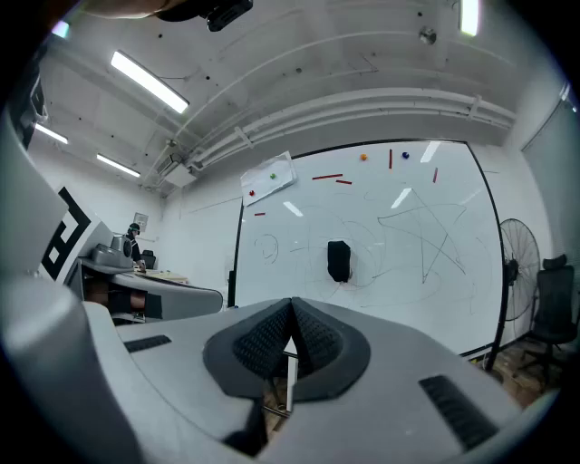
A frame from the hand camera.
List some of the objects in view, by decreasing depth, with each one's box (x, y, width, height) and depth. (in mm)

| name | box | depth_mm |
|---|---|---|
| white paper sheet | [241, 151, 56, 55] | 668 |
| black whiteboard eraser | [327, 240, 24, 42] | 420 |

